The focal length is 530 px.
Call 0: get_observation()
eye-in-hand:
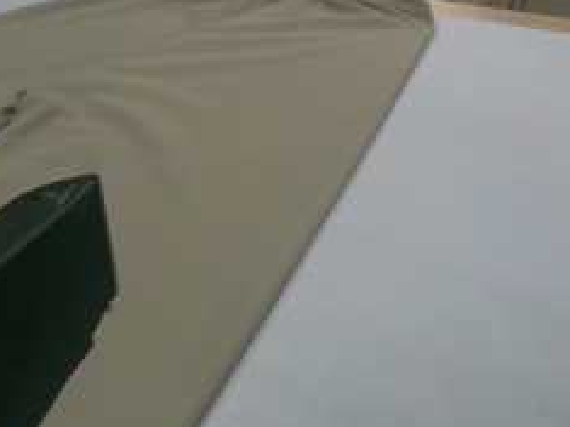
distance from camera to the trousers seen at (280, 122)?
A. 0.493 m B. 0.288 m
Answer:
B.
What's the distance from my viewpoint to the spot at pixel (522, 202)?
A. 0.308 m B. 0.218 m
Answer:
B.
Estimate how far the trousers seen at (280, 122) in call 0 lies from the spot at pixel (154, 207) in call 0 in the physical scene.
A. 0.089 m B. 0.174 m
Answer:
A.
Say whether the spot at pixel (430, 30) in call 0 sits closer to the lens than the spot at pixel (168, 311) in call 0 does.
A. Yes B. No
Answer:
B.
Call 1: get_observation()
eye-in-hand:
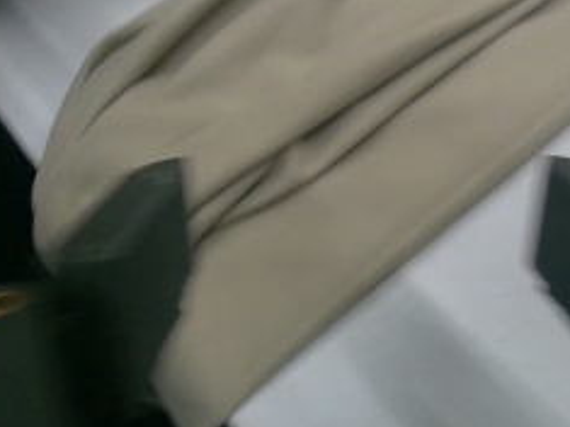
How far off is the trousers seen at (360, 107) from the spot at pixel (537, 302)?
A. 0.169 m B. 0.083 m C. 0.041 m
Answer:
B.
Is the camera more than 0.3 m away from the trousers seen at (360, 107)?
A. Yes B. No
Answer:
B.
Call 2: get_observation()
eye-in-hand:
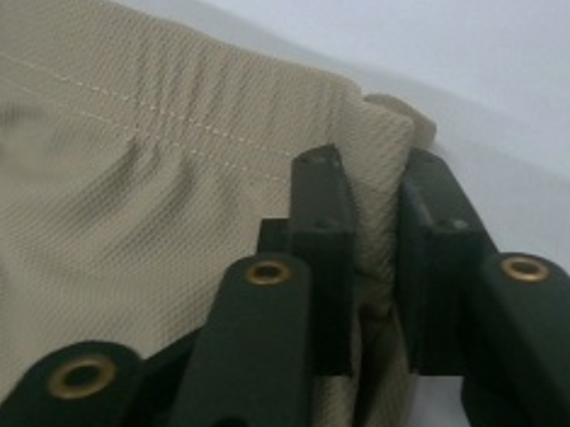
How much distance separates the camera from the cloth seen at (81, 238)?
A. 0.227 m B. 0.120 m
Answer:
B.
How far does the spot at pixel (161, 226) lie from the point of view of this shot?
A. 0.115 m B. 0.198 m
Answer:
A.
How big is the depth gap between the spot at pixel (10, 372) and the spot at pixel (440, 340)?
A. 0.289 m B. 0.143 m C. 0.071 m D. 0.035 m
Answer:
D.
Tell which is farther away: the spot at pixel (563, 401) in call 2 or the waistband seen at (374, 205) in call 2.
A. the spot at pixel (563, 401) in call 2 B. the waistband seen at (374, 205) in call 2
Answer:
B.
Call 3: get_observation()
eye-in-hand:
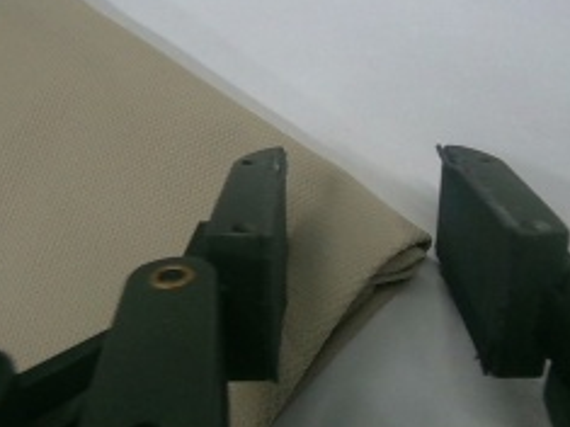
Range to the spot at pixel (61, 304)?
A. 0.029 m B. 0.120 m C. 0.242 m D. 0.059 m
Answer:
B.
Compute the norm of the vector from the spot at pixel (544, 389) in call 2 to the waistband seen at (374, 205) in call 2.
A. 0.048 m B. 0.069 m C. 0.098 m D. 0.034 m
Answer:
A.
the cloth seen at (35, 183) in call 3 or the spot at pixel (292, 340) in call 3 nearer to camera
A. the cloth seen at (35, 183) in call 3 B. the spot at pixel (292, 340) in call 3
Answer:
B.
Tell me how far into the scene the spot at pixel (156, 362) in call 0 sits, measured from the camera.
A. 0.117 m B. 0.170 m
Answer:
B.
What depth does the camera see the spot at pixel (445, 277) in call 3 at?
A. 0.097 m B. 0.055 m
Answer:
A.
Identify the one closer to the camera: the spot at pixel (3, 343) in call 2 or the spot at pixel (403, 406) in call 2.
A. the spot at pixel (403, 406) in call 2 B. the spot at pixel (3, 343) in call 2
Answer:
A.
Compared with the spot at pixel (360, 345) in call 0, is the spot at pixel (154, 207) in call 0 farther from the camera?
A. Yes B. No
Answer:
A.
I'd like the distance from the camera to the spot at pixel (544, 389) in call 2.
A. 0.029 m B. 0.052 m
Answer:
B.
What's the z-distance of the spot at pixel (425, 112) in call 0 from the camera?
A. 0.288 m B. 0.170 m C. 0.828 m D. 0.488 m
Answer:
A.
